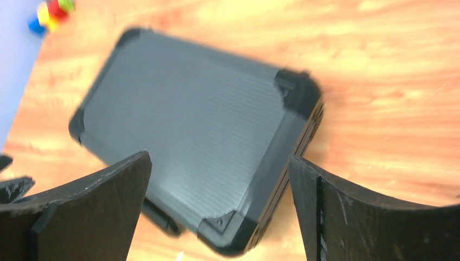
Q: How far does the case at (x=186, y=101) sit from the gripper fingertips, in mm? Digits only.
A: 158
